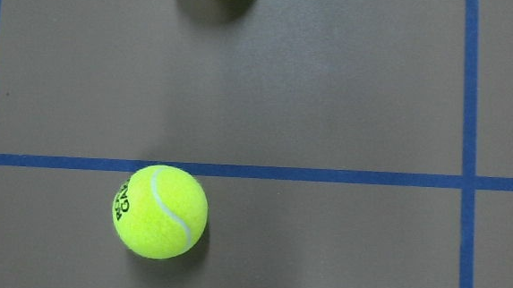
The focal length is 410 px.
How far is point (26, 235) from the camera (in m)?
0.350
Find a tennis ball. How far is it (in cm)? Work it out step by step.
Location: (160, 205)
Opposite edges: (112, 212), (207, 212)
Span in the image = 207 - 112 = 95 px
True span ≈ 6.6 cm
Distance = focal length · true span / span in the image = 410 · 6.6 / 95 = 28.5 cm
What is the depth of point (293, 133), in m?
0.332
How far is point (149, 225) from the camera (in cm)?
27.4
